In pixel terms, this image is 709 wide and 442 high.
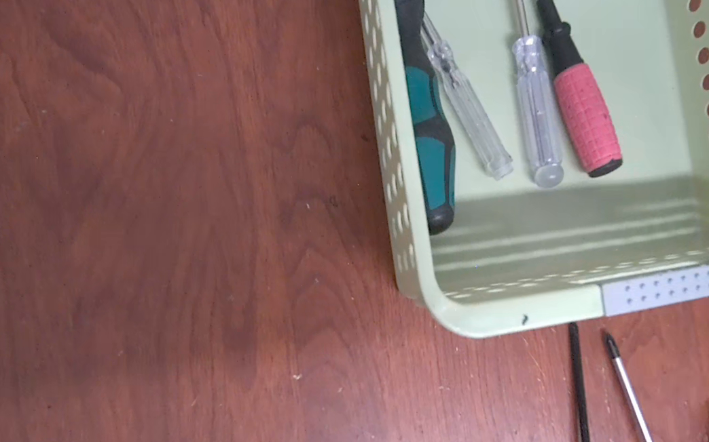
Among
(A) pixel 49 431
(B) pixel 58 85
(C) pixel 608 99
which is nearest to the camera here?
(A) pixel 49 431

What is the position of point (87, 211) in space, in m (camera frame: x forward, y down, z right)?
(0.218, -0.003, -0.108)

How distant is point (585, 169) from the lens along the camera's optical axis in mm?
236

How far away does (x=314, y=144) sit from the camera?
0.229 m

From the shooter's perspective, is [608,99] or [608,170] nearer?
[608,170]

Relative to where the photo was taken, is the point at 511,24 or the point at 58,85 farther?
the point at 511,24

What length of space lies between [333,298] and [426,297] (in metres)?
0.085

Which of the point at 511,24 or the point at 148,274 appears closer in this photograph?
the point at 148,274

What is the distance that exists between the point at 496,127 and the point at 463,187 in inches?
1.45

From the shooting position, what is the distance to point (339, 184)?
22.7 centimetres

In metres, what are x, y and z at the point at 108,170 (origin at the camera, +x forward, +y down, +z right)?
(0.221, -0.019, -0.102)

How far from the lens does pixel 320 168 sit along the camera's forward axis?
227 mm

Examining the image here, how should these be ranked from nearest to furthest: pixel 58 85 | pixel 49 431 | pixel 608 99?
pixel 49 431
pixel 58 85
pixel 608 99

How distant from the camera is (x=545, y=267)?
22.7cm

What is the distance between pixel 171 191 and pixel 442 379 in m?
0.148

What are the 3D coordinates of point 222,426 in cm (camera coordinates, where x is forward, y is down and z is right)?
(20.8, 8.4, -5.5)

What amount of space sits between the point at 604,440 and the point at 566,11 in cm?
22.6

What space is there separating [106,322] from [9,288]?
3.7cm

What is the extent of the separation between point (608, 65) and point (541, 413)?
0.621ft

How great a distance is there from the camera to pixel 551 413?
0.718 feet

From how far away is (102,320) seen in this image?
211mm

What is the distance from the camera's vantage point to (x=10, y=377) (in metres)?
0.206

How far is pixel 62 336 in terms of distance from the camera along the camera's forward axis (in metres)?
0.210
